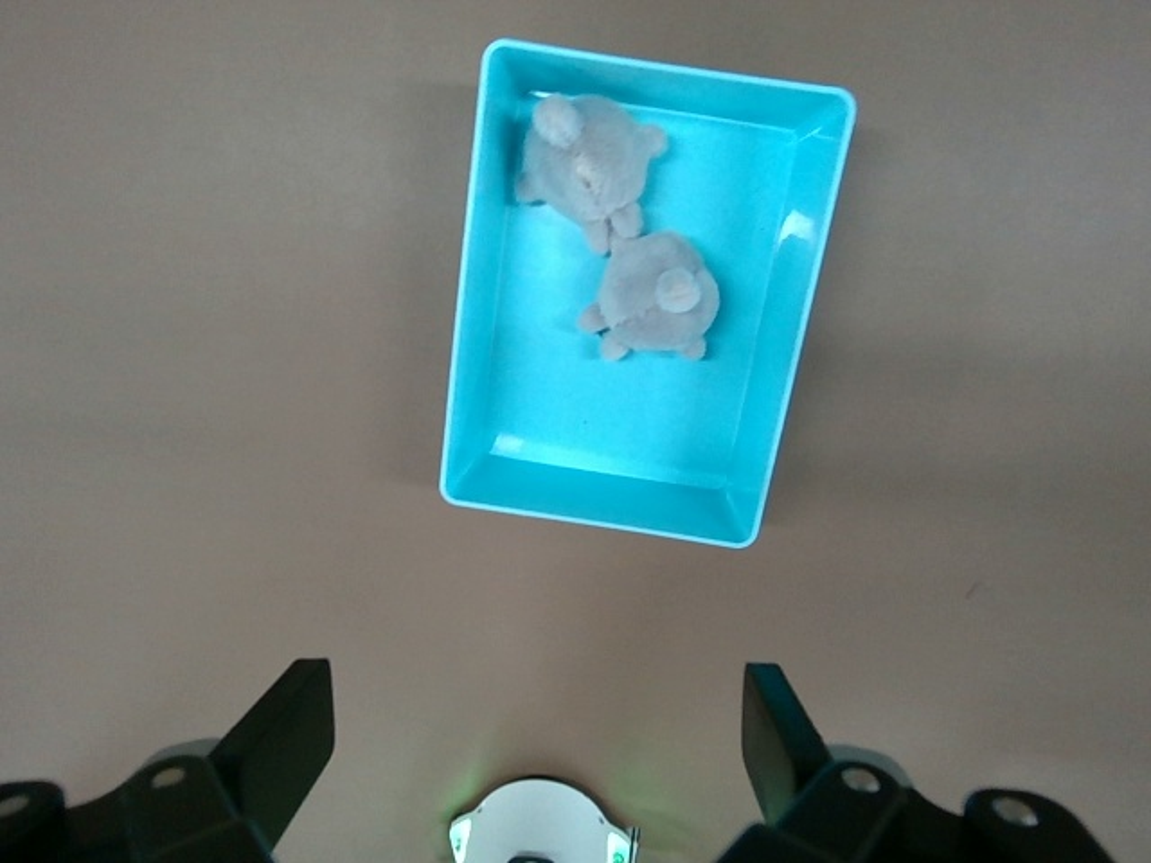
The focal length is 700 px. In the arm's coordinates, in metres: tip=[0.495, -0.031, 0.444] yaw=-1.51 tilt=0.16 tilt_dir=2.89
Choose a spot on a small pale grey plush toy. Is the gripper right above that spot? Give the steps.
Small pale grey plush toy: at (588, 153)
Spot straight below the gripper: (594, 389)
Gap right in the picture ≈ 0.001 m
Gap up in the picture ≈ 0.179 m
Picture right, in the arm's axes = (cos(yaw), sin(yaw)) = (cos(-1.51), sin(-1.51)) = (0.061, -0.998)
Picture up, in the arm's axes = (-sin(yaw), cos(yaw)) = (0.998, 0.061)
Move = gap right × picture right + gap up × picture up = 0.001 × (0.061, -0.998) + 0.179 × (0.998, 0.061) = (0.179, 0.010) m
Goal = tip + move = (0.495, -0.031) + (0.179, 0.010) = (0.674, -0.021) m
Distance to move = √(0.179² + 0.010²) = 0.179 m
Lined up (within 0.02 m)? 0.179 ≥ 0.02, so no
